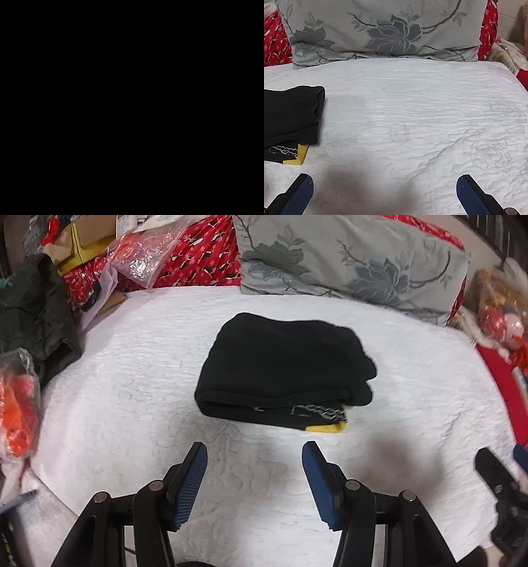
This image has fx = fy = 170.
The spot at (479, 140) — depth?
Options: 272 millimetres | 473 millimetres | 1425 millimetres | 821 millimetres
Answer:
272 millimetres
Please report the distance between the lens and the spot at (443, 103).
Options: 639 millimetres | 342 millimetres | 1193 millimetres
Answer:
342 millimetres
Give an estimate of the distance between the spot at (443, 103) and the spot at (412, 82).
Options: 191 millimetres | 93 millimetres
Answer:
93 millimetres
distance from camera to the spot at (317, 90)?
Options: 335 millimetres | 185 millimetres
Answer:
335 millimetres
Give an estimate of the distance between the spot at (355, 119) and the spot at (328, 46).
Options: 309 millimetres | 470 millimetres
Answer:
309 millimetres
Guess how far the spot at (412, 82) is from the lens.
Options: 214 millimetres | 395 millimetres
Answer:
395 millimetres
